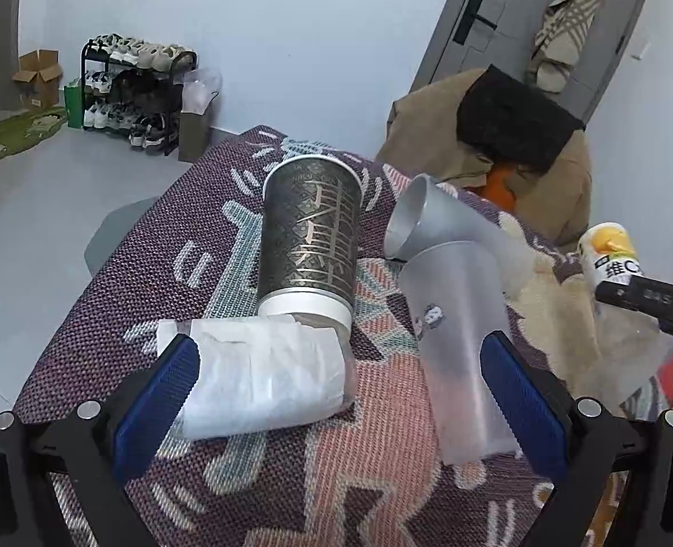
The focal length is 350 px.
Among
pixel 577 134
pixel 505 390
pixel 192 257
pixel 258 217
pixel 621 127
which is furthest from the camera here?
pixel 621 127

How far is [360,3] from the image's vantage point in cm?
116.4

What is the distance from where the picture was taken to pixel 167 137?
4.888 feet

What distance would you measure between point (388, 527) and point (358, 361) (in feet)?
0.41

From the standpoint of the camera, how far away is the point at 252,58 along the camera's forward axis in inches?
54.87

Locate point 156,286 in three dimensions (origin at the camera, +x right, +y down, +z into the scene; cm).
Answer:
(-12.9, 1.2, 22.9)

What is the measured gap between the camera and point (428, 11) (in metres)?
1.14

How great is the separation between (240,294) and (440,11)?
4.948ft

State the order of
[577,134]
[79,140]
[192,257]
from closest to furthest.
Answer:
[192,257]
[577,134]
[79,140]

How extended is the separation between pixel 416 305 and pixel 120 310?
0.21 metres

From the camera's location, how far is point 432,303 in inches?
9.64

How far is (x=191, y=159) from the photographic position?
1580 millimetres

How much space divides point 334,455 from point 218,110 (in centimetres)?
179.5

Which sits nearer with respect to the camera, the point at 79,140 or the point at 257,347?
the point at 257,347

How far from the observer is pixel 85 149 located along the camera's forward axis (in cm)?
140.5

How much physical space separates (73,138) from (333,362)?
2062 millimetres

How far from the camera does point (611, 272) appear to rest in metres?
0.24

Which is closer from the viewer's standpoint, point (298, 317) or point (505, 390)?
point (505, 390)

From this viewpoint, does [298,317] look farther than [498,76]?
No

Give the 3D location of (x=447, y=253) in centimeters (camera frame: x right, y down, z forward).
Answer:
(8.4, -1.4, 25.5)

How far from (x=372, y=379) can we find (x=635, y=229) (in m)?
1.33

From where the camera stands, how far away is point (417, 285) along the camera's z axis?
262 millimetres

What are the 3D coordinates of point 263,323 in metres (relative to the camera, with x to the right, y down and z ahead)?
(-0.039, 0.027, 0.183)
